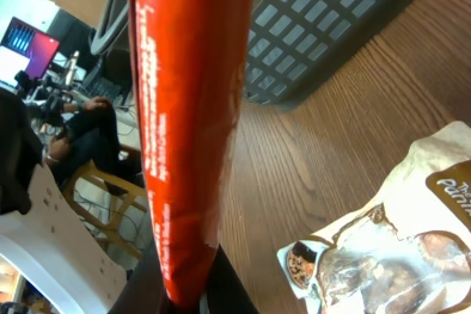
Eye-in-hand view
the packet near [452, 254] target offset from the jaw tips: 0.192 m to the right, 0.142 m down, 0.143 m forward
